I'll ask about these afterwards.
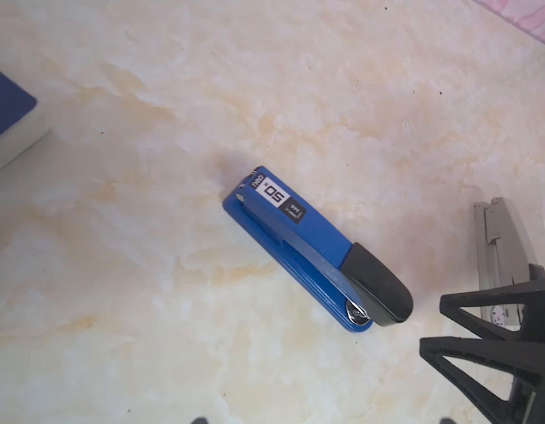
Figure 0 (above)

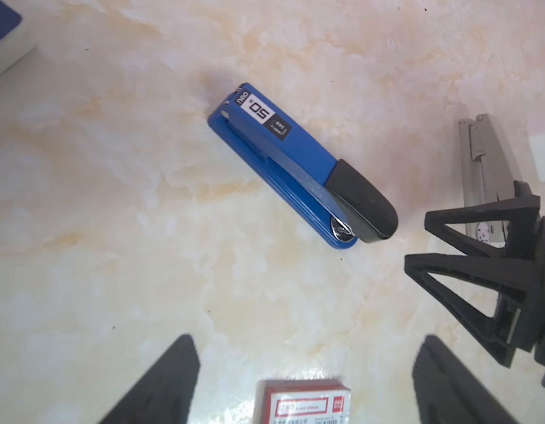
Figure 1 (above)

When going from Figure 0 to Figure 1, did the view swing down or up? down
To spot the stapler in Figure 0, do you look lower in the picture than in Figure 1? yes
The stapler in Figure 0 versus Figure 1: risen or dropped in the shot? dropped
